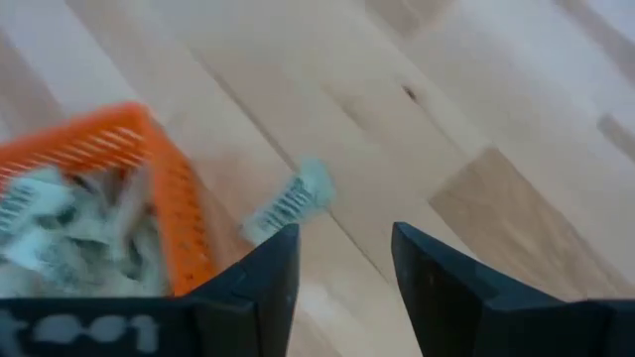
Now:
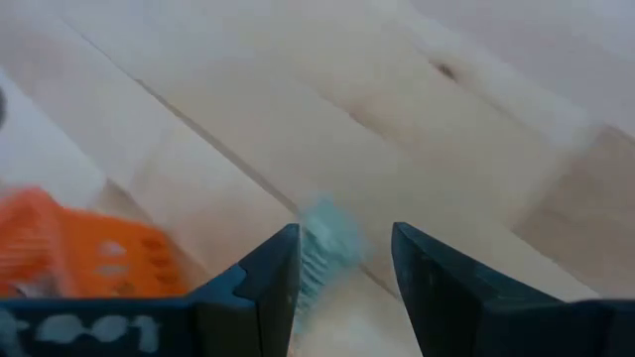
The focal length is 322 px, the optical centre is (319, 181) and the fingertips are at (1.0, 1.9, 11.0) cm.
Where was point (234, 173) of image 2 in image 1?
[252, 130]
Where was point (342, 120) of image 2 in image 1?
[335, 109]
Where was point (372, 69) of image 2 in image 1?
[362, 80]
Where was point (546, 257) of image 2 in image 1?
[447, 225]
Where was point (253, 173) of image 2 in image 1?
[265, 132]
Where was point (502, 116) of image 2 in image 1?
[437, 129]
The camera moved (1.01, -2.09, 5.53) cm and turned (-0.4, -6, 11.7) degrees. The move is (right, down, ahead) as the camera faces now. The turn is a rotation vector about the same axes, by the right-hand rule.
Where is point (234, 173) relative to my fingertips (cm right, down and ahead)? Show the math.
Match in image 1: (252, 130)
Lens distortion: small
Without the rotation = (252, 130) rotated by (0.4, 6, -11.7) degrees = (277, 140)
Shift in x = 277 − 234 = 43 px
Pixels from centre = 277 − 319 = -42 px
Depth = (focal length × move right − pixels from centre × move ahead) ÷ shift = (322 × 1.01 − (-42) × 5.53) ÷ 43 = (325.22 − (-232.26)) ÷ 43 = 557.48 ÷ 43 = 13.0 cm
Right of the camera = (x − centre x) × depth ÷ focal length = (234 − 319) × 13.0 ÷ 322 = -3.4 cm
Down from the camera = (y − centre y) × depth ÷ focal length = (173 − 181) × 13.0 ÷ 322 = -0.3 cm
Offset = (right, down, depth) − fingertips = (-3.4, -0.3, 13.0) − (1.0, 1.9, 11.0) = (-4.4, -2.2, 2.0) cm
Between the fingers? no
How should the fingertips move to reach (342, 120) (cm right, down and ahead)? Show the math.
Match in image 1: (335, 109)
Lens distortion: small
Without the rotation = (335, 109) rotated by (0.4, 6, -11.7) degrees = (354, 101)
Shift in y = 101 − 120 = -19 px
Pixels from centre = 101 − 181 = -80 px
Depth = (focal length × move down − pixels from centre × move ahead) ÷ shift = (322 × (-2.09) − (-80) × 5.53) ÷ (-19) = (-672.98 − (-442.4)) ÷ (-19) = -230.58 ÷ (-19) = 12.1 cm
Right of the camera = (x − centre x) × depth ÷ focal length = (342 − 319) × 12.1 ÷ 322 = 0.9 cm
Down from the camera = (y − centre y) × depth ÷ focal length = (120 − 181) × 12.1 ÷ 322 = -2.3 cm
Offset = (right, down, depth) − fingertips = (0.9, -2.3, 12.1) − (1.0, 1.9, 11.0) = (-0.1, -4.2, 1.1) cm
Between the fingers? no
